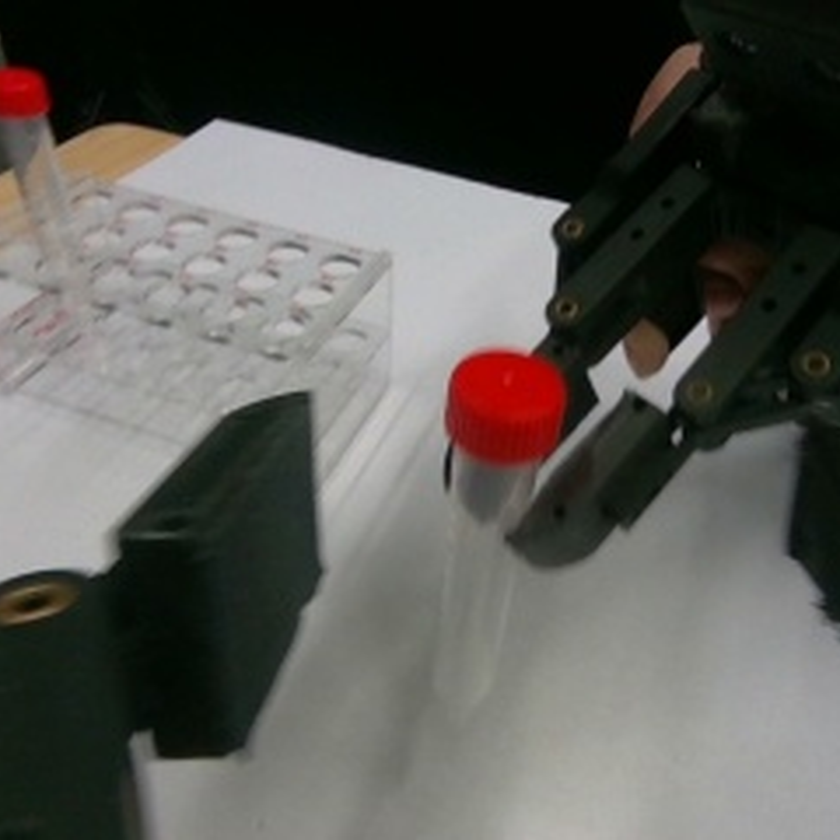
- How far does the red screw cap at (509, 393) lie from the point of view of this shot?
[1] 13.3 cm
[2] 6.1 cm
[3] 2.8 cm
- [1] 13.3 cm
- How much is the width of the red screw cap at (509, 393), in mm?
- 20 mm
